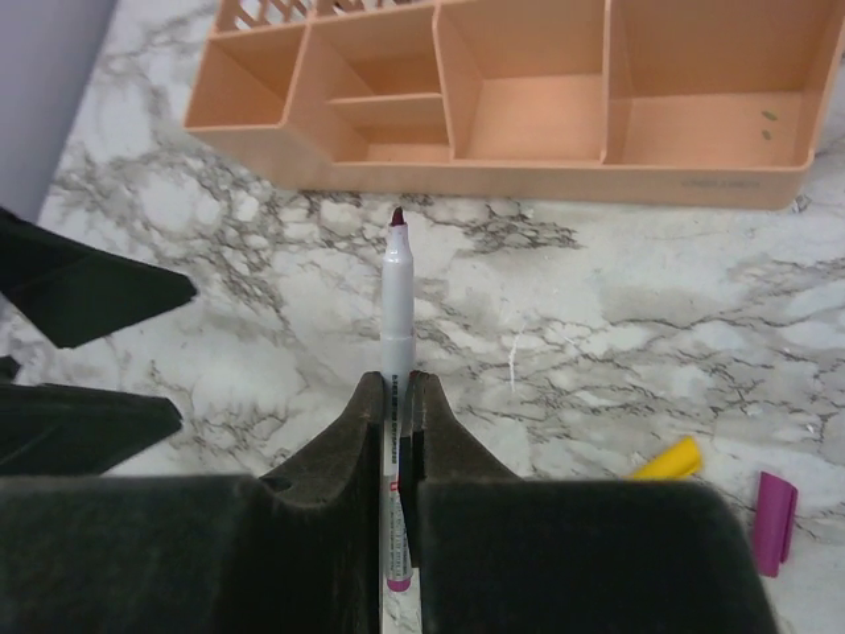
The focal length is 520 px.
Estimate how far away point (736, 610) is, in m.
0.03
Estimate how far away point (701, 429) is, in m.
0.24
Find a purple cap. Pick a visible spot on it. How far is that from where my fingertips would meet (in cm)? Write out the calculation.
Where the fingertips would meet: pixel (401, 383), depth ~ 14.9 cm
Purple cap: pixel (779, 495), depth ~ 21.7 cm
Ahead = object depth - fingertip depth = 21.7 - 14.9 = 6.8 cm
Right of the fingertips ~ 15.7 cm
Down from the fingertips ~ 5.6 cm
Total distance = sqrt(ahead**2 + right**2 + down**2) = sqrt(6.8**2 + 15.7**2 + 5.6**2) = 18.0 cm
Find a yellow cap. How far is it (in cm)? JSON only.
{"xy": [676, 462], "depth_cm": 23.5}
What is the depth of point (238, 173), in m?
0.42
